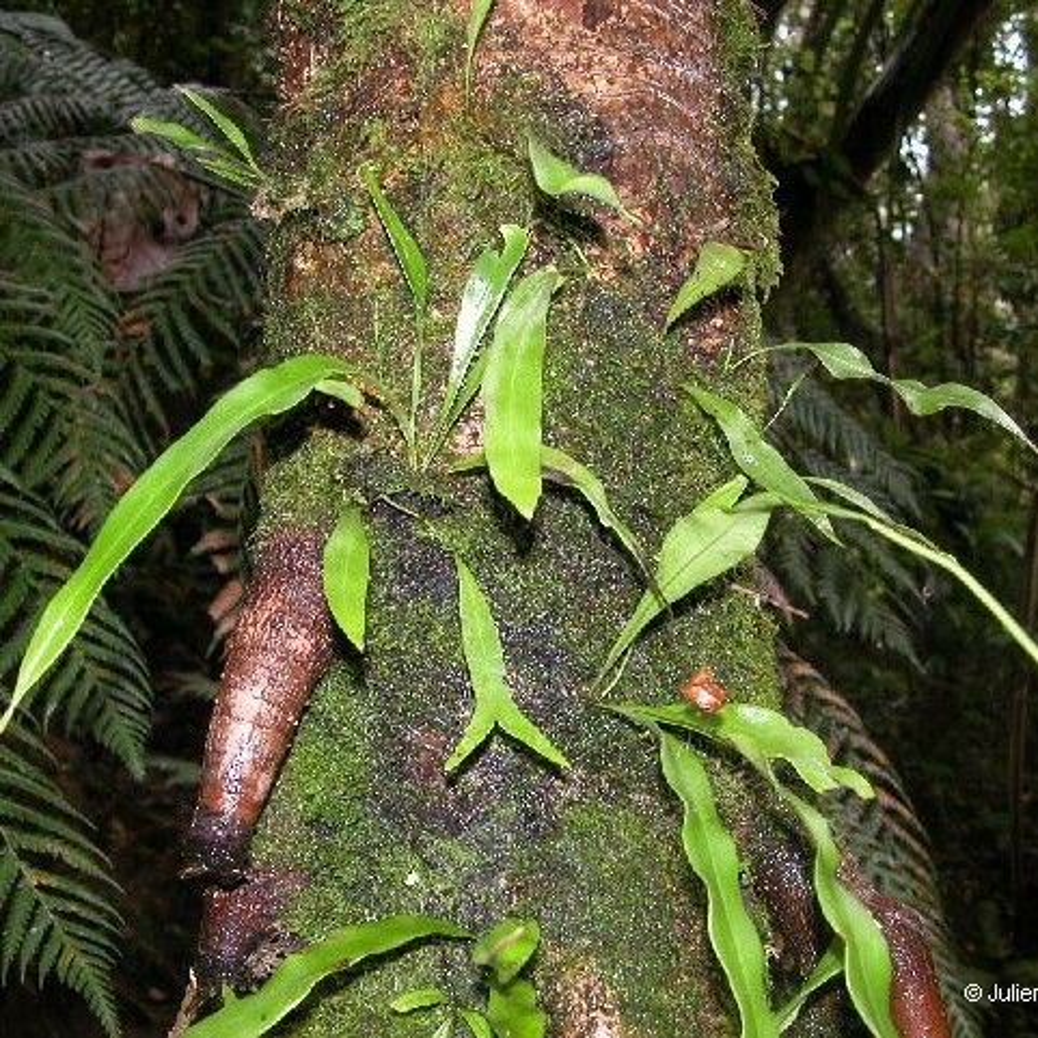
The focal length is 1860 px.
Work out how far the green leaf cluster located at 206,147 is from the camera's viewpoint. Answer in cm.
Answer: I'd say 88.8cm.
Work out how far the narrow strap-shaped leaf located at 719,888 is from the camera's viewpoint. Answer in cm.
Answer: I'd say 72.3cm.
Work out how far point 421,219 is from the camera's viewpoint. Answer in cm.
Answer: I'd say 80.3cm.
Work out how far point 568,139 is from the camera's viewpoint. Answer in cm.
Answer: I'd say 80.3cm.
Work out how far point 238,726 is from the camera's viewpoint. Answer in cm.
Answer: I'd say 74.4cm.
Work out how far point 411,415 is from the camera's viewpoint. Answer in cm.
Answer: I'd say 78.6cm.
